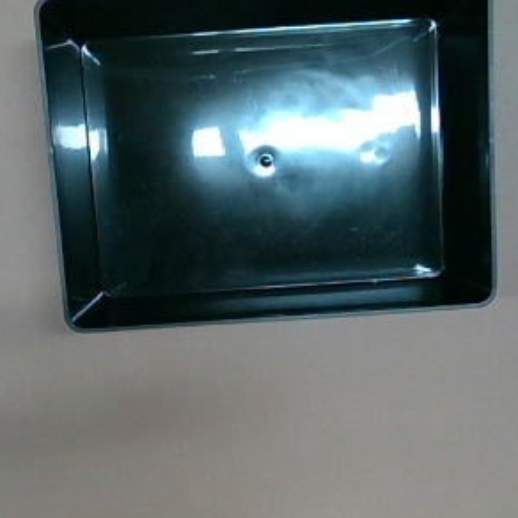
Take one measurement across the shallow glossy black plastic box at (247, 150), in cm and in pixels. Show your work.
Physical span ≈ 33.5 cm
Edges: (51, 163), (490, 135)
Apparent span = √((490 − 51)² + (163 − 135)²) = 440 px
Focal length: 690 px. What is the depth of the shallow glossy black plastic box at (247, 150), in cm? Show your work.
Depth = focal length × physical span ÷ apparent span = 690 × 33.5 ÷ 440 = 52.5 cm
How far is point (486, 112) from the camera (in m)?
0.504
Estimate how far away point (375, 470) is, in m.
0.626
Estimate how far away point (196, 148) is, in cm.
58.3
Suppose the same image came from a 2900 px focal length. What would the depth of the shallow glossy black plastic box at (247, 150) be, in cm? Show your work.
Depth = focal length × physical span ÷ apparent span = 2900 × 33.5 ÷ 440 = 220.8 cm
